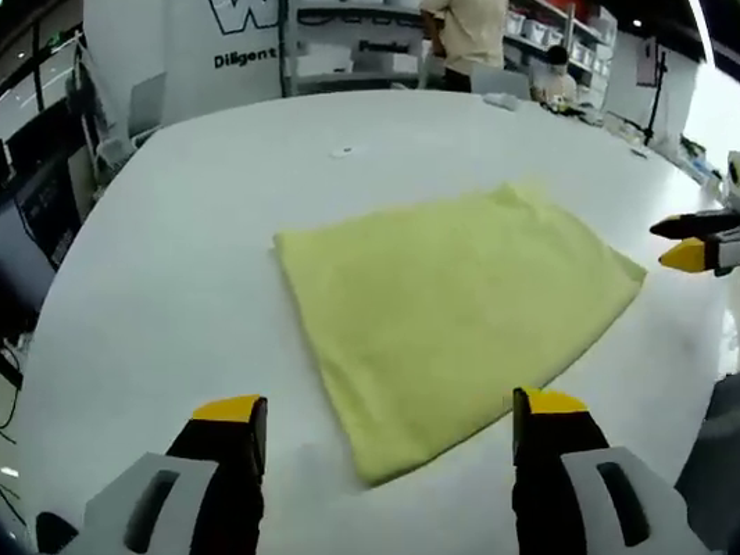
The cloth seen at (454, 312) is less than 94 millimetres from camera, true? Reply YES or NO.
NO

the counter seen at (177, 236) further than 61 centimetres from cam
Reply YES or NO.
NO

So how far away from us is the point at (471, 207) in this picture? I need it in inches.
Around 12.6 inches

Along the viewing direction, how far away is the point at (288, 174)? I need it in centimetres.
Around 38.2 centimetres

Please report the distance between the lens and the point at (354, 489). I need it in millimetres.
Around 130 millimetres

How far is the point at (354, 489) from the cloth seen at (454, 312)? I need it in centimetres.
Around 14.2 centimetres

